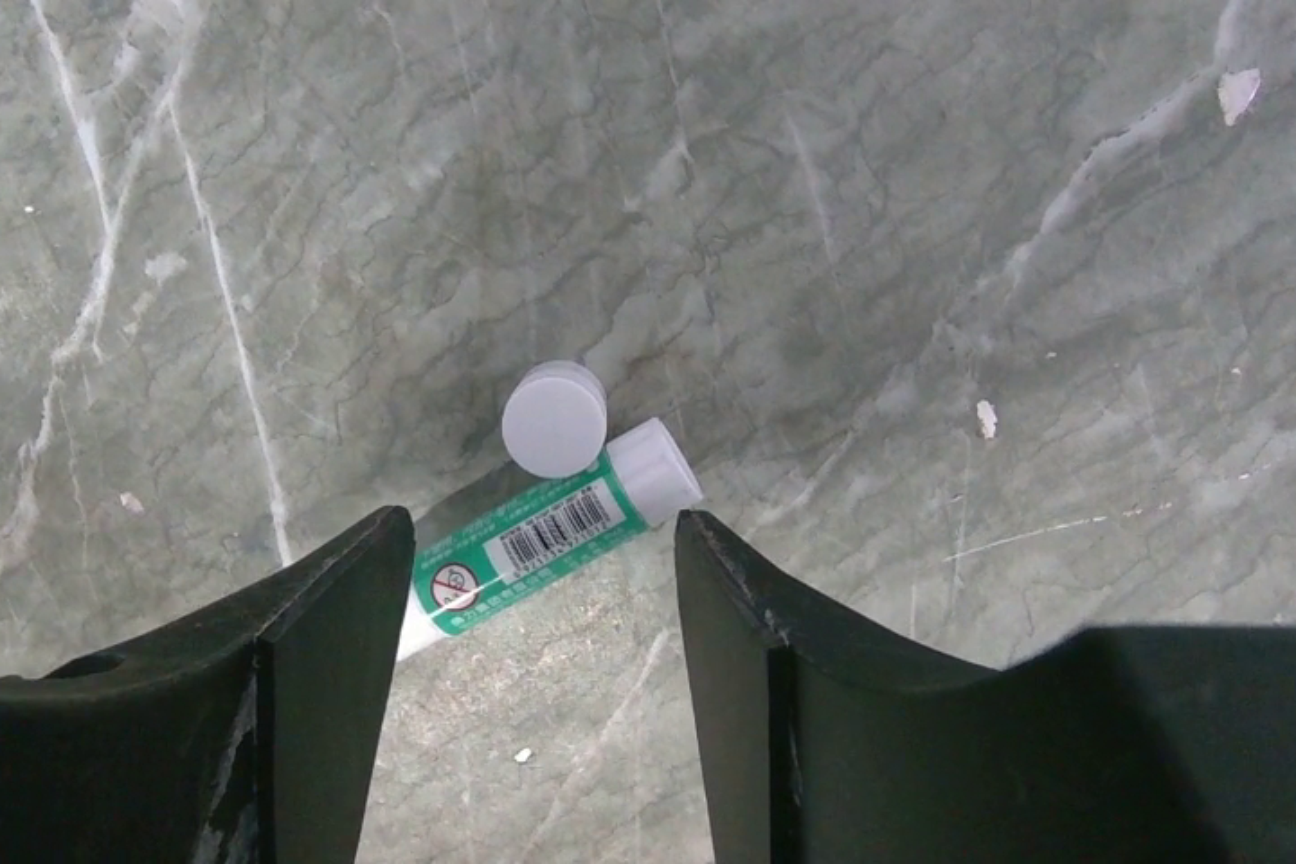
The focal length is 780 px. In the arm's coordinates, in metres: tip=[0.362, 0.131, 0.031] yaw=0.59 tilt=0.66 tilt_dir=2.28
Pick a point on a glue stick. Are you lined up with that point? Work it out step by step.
Glue stick: pixel (594, 508)
Where the gripper would land if lowered straight down: (548, 516)
Offset right in the picture ~ 0.010 m
Offset up in the picture ~ 0.002 m
Picture right, in the arm's axes = (cos(yaw), sin(yaw)) = (cos(0.59), sin(0.59)) = (0.831, 0.556)
Picture up, in the arm's axes = (-sin(yaw), cos(yaw)) = (-0.556, 0.831)
Move = offset right * picture right + offset up * picture up = 0.010 * (0.831, 0.556) + 0.002 * (-0.556, 0.831) = (0.007, 0.007) m
New position = tip + move = (0.362, 0.131) + (0.007, 0.007) = (0.369, 0.138) m
Length of the move = sqrt(0.007**2 + 0.007**2) = 0.010 m
Lined up (within 0.02 m)? 0.010 < 0.02, so yes
